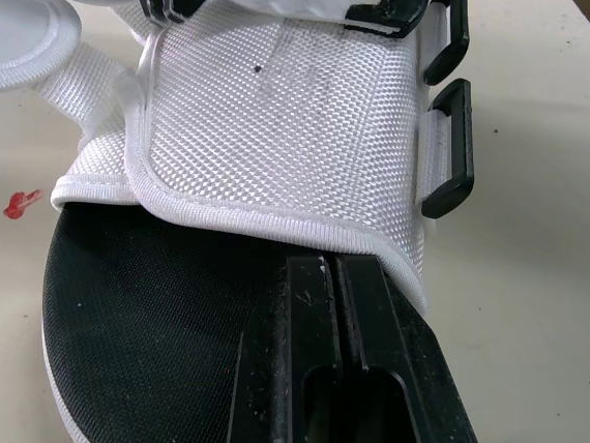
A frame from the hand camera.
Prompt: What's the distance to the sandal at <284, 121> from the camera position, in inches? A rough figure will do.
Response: 4 inches

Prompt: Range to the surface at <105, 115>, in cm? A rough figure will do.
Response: 12 centimetres

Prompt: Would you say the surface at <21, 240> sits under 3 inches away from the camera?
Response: nope

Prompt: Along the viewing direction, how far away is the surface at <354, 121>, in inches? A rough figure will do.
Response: 4 inches

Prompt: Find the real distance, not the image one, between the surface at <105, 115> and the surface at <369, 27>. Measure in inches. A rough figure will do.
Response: 3 inches

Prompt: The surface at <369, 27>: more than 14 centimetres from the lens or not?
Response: nope

